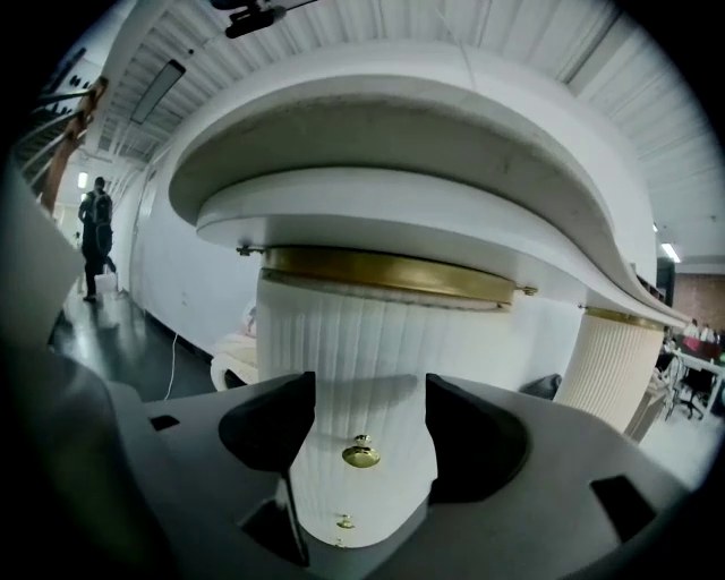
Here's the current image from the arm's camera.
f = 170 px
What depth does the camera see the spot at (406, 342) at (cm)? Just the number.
8.6
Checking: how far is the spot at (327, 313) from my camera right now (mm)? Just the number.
90
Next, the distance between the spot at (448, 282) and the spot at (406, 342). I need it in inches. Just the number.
1.7
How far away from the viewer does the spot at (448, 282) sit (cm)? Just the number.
9.6
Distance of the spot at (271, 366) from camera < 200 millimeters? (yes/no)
yes
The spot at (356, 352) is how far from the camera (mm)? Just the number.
90
